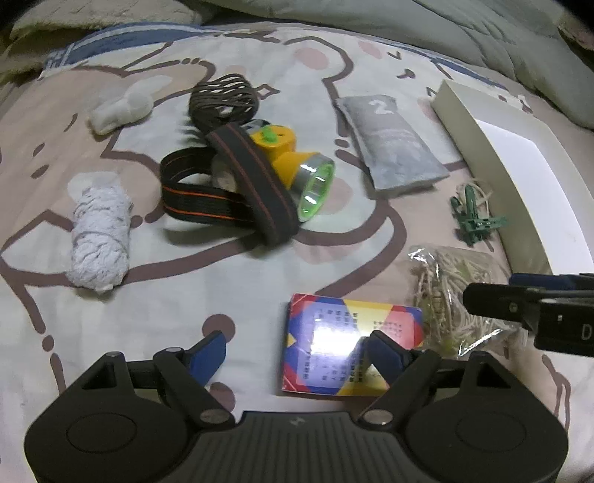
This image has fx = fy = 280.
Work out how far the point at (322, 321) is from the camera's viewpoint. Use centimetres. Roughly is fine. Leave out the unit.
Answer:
16
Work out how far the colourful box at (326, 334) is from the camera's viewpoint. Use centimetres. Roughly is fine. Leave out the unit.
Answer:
15
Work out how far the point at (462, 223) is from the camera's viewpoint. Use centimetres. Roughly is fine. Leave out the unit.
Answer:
21
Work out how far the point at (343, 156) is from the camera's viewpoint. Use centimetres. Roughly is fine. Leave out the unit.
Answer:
24
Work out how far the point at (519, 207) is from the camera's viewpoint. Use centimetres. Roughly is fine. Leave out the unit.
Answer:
19
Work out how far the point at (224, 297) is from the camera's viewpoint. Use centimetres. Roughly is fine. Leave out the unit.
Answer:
17
